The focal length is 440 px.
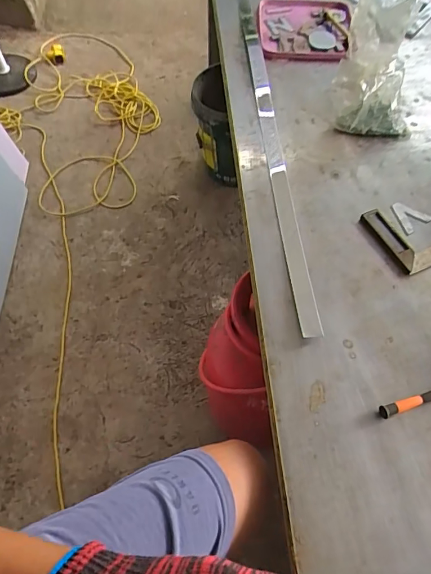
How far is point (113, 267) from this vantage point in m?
1.542

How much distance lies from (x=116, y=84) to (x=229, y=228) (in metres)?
0.875

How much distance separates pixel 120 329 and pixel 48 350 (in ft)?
0.743

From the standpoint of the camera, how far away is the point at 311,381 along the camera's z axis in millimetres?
505

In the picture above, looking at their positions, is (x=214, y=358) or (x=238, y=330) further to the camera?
(x=214, y=358)

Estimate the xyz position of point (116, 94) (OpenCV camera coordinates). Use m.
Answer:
(-0.426, -0.820, 1.988)

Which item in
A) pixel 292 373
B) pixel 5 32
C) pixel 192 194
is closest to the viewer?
pixel 292 373

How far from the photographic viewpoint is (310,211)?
654 mm

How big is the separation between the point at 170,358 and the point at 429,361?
0.915 meters

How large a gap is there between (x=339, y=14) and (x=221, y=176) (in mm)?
807

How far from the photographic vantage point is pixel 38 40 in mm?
2076

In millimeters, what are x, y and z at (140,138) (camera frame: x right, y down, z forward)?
(-330, -647, 2016)

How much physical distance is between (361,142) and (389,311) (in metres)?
0.328

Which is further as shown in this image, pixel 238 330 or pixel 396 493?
pixel 238 330

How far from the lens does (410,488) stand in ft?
1.445

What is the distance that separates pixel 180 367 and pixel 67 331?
37.4 cm

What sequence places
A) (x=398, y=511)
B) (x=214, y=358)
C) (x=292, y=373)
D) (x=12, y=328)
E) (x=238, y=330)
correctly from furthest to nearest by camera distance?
(x=12, y=328) → (x=214, y=358) → (x=238, y=330) → (x=292, y=373) → (x=398, y=511)

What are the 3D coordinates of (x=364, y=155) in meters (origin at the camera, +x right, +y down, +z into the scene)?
(0.242, -0.212, 0.730)

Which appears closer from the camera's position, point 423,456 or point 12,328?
point 423,456

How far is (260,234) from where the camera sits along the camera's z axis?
63.3 cm

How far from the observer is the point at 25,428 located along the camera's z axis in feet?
4.005

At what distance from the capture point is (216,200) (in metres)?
1.678

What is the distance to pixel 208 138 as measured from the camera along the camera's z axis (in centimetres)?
158.7
